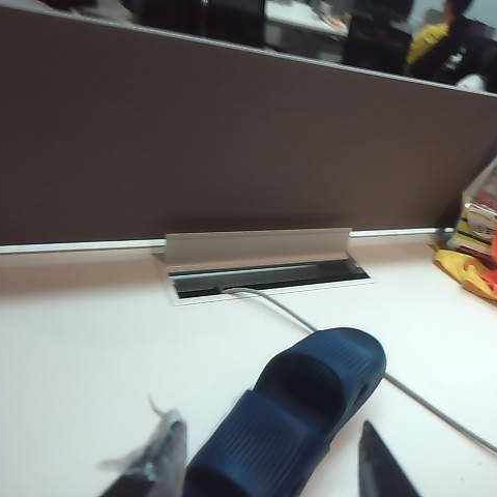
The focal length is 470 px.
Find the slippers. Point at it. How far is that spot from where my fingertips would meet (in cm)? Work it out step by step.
Where the fingertips would meet: at (270, 438), depth ≈ 9.5 cm
Slippers: at (287, 413), depth ≈ 49.3 cm
Ahead = object depth - fingertip depth = 49.3 - 9.5 = 39.8 cm
Right of the fingertips ≈ -2.1 cm
Down from the fingertips ≈ 13.4 cm
Total distance = sqrt(ahead^2 + right^2 + down^2) = sqrt(39.8^2 + (-2.1)^2 + 13.4^2) = 42.0 cm
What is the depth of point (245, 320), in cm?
71.5
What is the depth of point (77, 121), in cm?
61.0
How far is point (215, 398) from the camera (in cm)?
58.3
